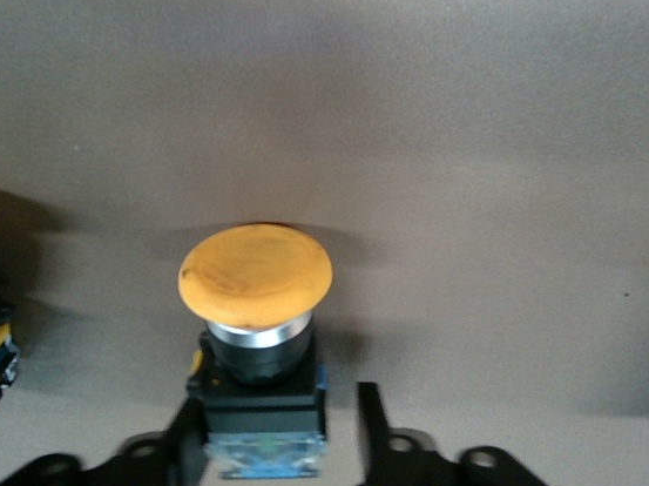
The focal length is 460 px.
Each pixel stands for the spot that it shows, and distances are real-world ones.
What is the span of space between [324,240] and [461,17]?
0.068 m

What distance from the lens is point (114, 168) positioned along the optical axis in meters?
0.121

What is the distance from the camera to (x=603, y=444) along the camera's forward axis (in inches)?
7.49

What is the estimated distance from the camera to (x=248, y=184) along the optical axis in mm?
126

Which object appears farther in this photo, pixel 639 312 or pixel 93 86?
pixel 639 312

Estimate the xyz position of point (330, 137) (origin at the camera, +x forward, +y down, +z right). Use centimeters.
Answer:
(11.9, -2.8, 0.1)

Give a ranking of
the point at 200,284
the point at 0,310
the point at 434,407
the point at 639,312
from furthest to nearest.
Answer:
1. the point at 434,407
2. the point at 639,312
3. the point at 0,310
4. the point at 200,284

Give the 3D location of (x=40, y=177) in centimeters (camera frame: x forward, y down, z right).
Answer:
(12.2, -1.8, -7.8)

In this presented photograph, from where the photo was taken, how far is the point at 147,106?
11.3 cm

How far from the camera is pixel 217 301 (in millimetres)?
107

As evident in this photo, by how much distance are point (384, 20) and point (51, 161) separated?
0.307 ft

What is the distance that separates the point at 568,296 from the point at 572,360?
0.031 metres

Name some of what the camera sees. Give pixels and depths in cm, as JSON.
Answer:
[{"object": "yellow button", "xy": [256, 336], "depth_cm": 11.3}]

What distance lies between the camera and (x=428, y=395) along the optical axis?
171 millimetres

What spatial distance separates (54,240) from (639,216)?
17.3 centimetres

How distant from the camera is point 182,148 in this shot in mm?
119

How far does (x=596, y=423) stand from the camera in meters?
0.183

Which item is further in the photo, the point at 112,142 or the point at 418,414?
the point at 418,414
